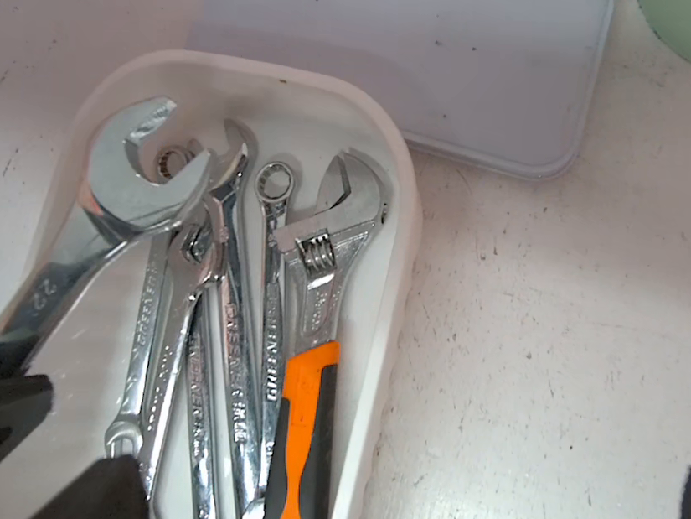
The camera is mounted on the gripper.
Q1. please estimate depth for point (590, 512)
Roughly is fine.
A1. 24cm

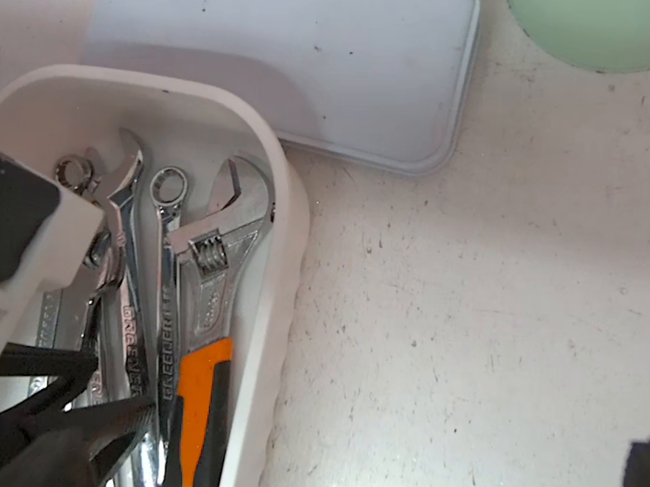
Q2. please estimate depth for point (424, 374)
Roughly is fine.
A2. 27cm

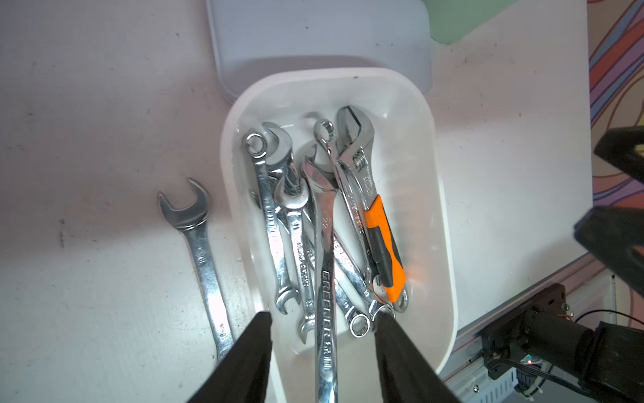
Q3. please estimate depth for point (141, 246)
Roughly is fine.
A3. 17cm

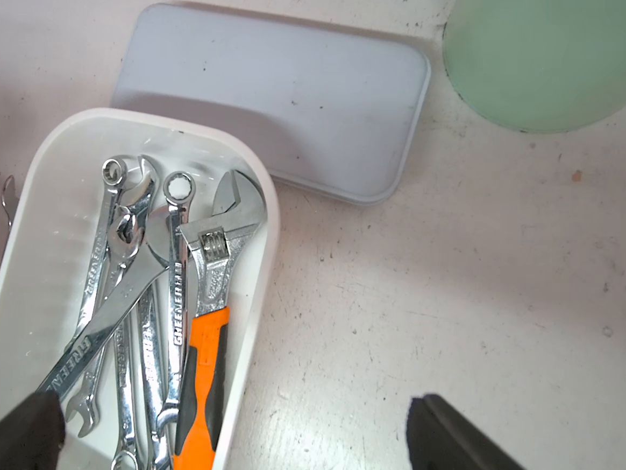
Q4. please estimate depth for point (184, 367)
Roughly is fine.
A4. 24cm

